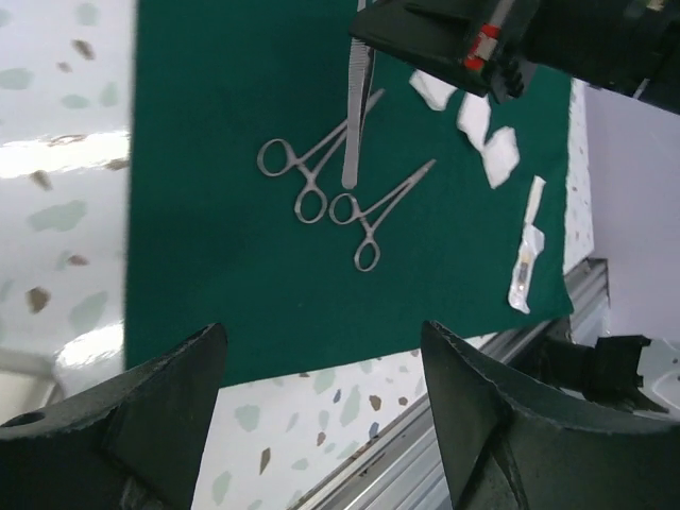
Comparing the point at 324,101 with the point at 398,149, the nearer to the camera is the point at 324,101.
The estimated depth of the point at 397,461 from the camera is 397 millimetres.
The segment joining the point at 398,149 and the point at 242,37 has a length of 161 millimetres.
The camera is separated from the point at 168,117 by 241 millimetres.
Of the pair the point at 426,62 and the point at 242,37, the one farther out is the point at 242,37.
